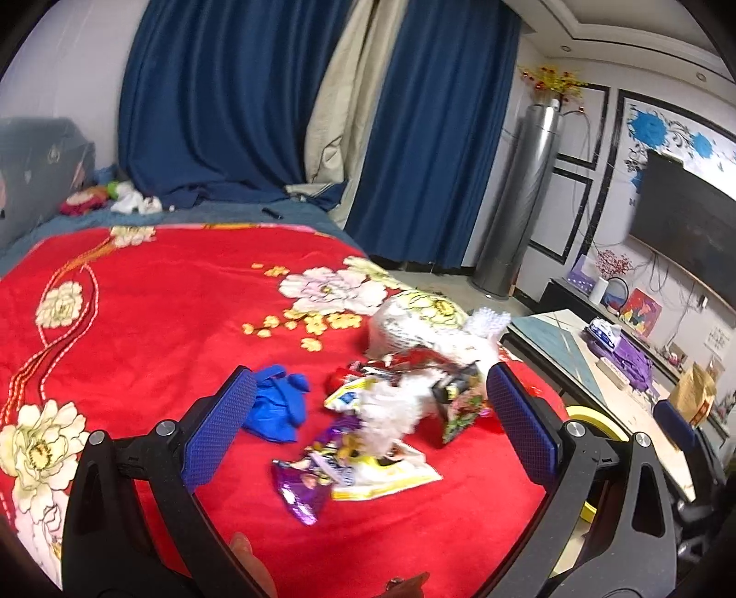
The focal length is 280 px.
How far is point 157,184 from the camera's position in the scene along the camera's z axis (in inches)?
39.15

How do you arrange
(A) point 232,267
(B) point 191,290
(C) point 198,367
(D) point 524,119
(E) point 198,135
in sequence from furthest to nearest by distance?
1. (D) point 524,119
2. (E) point 198,135
3. (A) point 232,267
4. (B) point 191,290
5. (C) point 198,367

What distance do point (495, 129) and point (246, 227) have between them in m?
2.14

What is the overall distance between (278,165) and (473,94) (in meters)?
1.53

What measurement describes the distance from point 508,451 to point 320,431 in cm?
18.5

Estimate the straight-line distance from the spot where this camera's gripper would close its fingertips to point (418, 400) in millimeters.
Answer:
107

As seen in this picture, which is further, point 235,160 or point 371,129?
point 371,129

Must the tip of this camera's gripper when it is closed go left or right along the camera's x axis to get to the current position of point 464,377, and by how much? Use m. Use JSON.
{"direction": "right", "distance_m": 0.077}

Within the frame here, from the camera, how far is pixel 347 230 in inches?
75.72

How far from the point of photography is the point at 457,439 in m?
0.23

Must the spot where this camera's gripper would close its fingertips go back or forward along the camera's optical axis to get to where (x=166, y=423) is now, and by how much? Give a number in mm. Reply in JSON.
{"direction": "back", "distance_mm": 69}

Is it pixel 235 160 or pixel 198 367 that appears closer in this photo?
pixel 198 367

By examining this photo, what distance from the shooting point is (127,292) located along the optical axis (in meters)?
0.28

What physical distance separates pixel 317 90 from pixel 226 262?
1.35 metres

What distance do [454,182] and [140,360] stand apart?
7.314ft

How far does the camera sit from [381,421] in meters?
0.16

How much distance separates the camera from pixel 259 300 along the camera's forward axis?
0.36 metres

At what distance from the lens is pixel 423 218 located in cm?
205.8

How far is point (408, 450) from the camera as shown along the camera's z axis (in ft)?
0.64

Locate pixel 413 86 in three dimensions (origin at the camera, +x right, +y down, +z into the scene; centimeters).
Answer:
(30.1, -134.7, 147.2)

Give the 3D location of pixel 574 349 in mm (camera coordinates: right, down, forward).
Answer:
(771, 210, 837)

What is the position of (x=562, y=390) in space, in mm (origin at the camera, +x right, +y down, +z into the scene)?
(608, 305, 692)

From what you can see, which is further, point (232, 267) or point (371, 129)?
point (371, 129)

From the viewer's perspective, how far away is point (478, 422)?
0.820 ft

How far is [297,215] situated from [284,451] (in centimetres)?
113.8

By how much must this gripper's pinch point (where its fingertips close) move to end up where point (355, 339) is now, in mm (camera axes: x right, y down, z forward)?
(-15, 24, 223)

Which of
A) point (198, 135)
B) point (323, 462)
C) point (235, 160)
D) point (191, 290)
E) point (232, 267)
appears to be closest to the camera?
point (323, 462)
